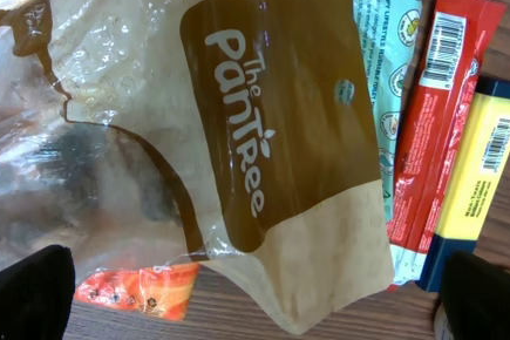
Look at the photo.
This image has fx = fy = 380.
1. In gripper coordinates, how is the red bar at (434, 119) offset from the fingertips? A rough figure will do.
Right by 8 centimetres, up by 0 centimetres, forward by 9 centimetres.
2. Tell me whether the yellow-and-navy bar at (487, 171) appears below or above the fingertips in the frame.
Above.
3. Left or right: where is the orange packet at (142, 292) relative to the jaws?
Left.
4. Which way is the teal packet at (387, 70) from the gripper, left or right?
Right.
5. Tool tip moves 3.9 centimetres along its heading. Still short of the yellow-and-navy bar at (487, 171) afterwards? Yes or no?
Yes.
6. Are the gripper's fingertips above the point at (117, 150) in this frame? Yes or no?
No.
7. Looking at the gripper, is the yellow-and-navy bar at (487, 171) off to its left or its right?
Right.
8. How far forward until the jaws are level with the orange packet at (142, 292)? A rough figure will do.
About 5 centimetres.
